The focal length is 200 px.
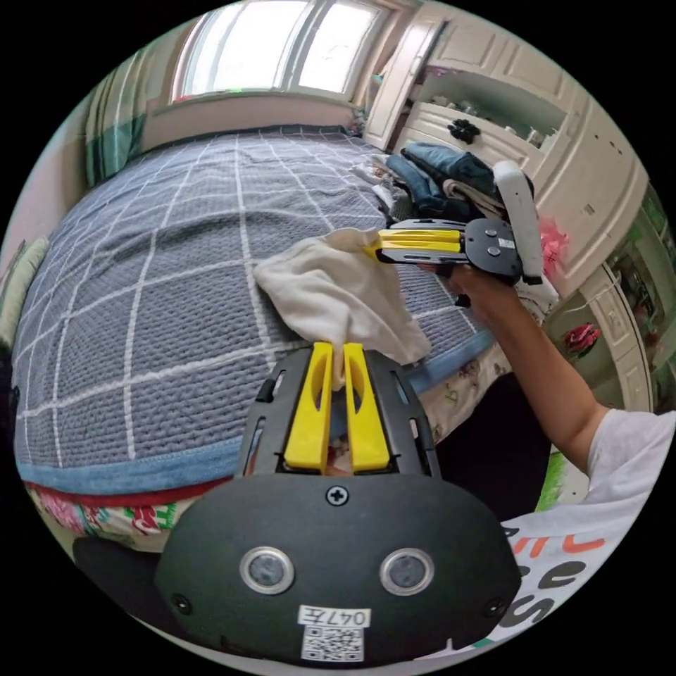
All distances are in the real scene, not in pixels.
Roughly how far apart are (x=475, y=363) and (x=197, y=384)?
15.40 inches

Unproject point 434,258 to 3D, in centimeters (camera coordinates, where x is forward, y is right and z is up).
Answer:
(15.8, 8.6, 7.6)

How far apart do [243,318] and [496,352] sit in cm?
43.4

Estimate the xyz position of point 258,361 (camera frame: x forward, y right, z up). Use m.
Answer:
(0.195, -0.084, -0.019)

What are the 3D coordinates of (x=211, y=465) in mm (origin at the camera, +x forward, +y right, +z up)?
(130, -111, -106)

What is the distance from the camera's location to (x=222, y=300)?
8.59 inches

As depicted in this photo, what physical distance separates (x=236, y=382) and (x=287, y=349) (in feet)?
0.209

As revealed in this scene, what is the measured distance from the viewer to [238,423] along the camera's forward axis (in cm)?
15.9

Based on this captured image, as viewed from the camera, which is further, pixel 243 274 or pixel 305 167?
pixel 305 167

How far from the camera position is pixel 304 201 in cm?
39.4

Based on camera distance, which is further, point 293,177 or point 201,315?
point 293,177

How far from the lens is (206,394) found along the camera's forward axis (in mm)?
163

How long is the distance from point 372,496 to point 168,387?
0.212 m

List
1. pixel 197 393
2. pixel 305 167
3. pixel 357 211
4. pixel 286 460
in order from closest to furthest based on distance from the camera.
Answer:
pixel 286 460
pixel 197 393
pixel 357 211
pixel 305 167

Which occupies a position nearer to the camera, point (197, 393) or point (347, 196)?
point (197, 393)

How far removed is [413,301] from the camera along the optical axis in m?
0.305

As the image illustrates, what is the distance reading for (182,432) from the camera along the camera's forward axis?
0.452 feet

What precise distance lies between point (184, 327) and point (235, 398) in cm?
10.9

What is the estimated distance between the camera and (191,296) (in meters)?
0.209

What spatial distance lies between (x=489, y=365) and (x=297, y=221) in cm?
45.1

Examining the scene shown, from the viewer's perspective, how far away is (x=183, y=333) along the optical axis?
7.26 inches

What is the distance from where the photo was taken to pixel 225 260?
0.821 feet

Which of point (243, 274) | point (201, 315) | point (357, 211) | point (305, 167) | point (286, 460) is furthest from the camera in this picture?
point (305, 167)
